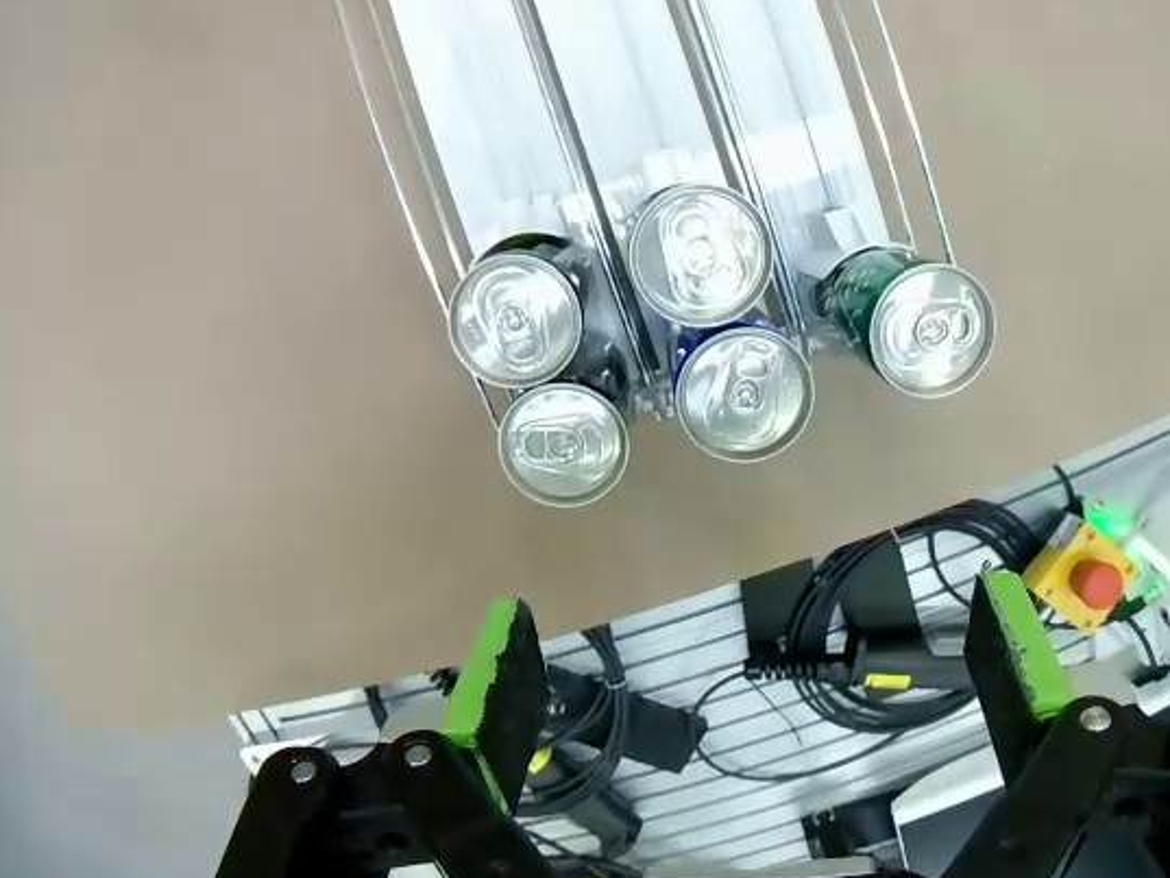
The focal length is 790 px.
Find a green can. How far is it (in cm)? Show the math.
Position in the image: (916, 314)
Endpoints: (866, 361), (959, 268)
Apparent size = sqrt((959 - 866)^2 + (361 - 268)^2) = 132 px
Actual size: about 5.1 cm
Distance = focal length * actual size / apparent size = 790 * 5.1 / 132 = 30.5 cm
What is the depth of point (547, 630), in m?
0.465
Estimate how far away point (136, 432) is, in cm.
41.3
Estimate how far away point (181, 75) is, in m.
0.364
